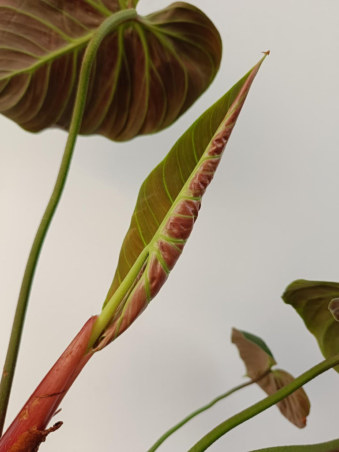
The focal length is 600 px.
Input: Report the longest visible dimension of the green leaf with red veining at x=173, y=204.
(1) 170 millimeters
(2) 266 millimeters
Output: 1
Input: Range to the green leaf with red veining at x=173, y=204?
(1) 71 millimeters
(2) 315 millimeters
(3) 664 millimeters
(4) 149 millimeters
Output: 2
